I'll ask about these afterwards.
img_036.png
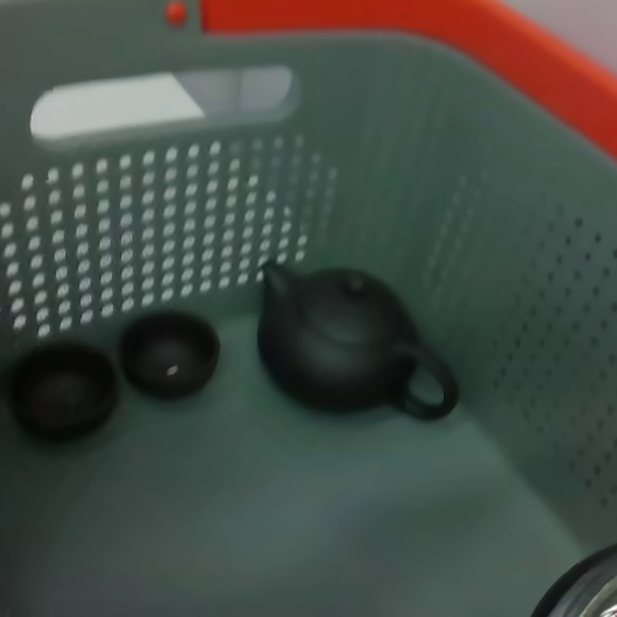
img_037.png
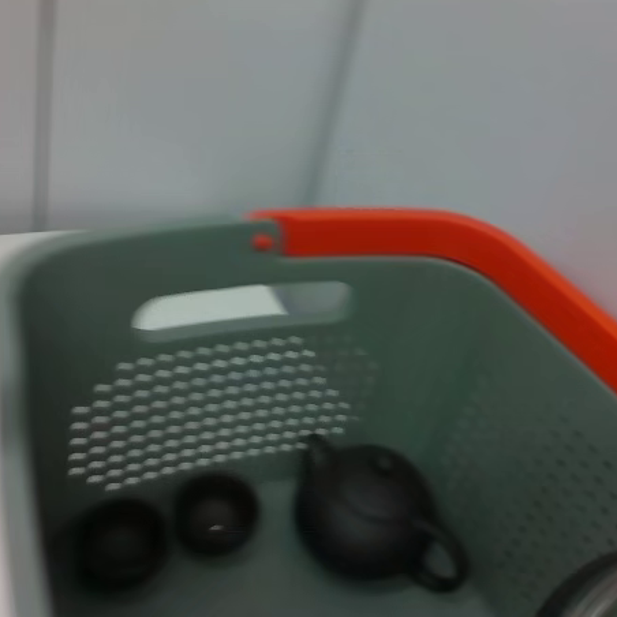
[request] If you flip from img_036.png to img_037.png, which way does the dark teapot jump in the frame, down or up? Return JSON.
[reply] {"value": "down"}
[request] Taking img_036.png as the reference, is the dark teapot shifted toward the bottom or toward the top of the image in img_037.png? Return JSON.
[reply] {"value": "toward the bottom"}
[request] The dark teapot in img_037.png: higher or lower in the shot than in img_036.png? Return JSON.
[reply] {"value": "lower"}
